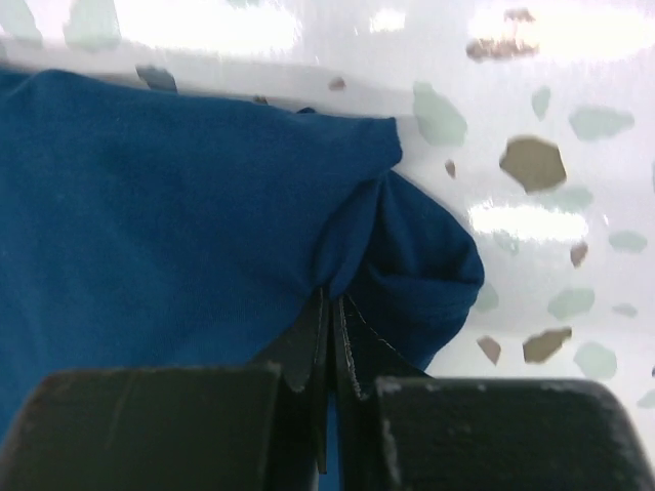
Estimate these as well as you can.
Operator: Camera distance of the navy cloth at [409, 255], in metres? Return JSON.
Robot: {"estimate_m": 0.135}
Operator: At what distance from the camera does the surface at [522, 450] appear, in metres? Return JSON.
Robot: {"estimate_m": 0.029}
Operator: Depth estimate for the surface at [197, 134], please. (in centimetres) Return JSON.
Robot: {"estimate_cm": 13.3}
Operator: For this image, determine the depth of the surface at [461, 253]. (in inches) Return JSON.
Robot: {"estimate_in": 5.3}
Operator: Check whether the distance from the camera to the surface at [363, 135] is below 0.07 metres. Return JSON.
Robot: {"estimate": false}
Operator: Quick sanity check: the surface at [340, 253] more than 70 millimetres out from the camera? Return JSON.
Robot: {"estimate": true}
